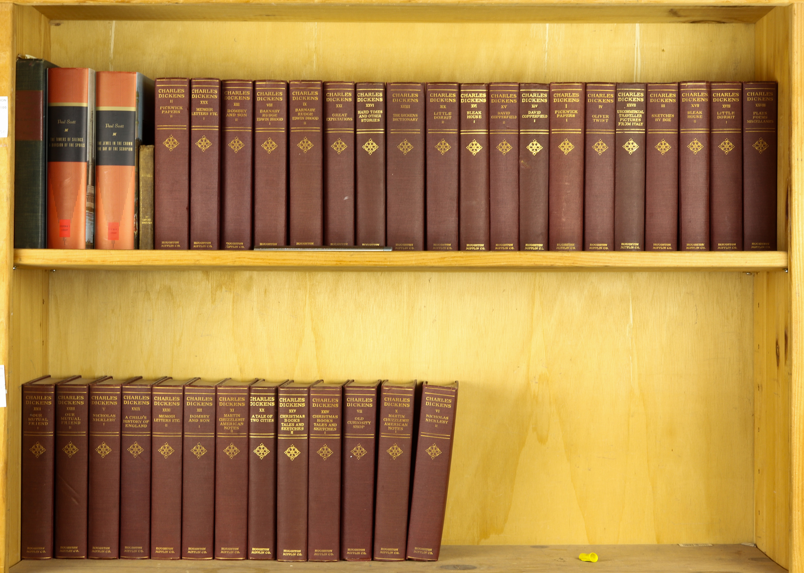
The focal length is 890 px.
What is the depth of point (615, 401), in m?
1.121
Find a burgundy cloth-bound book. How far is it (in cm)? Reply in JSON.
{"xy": [359, 469], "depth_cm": 101.6}
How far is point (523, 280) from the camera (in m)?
1.123
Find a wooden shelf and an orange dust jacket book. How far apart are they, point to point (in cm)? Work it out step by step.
Wooden shelf: pixel (478, 562), depth: about 104.4 cm
Orange dust jacket book: pixel (70, 158), depth: about 99.6 cm
Difference in the image plane: about 65.3 cm
Depth difference = 104.4 - 99.6 = 4.8 cm
Distance = sqrt(difference in the image plane^2 + depth difference^2) = sqrt(65.3^2 + 4.8^2) = 65.5 cm
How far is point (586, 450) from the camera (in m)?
1.120
